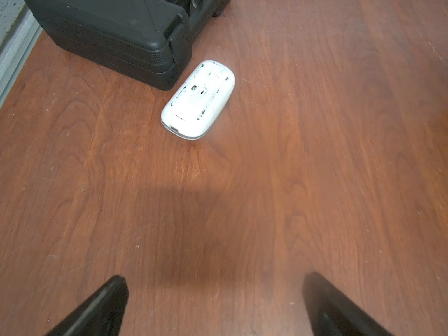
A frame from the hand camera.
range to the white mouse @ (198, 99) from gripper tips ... 7.0 in
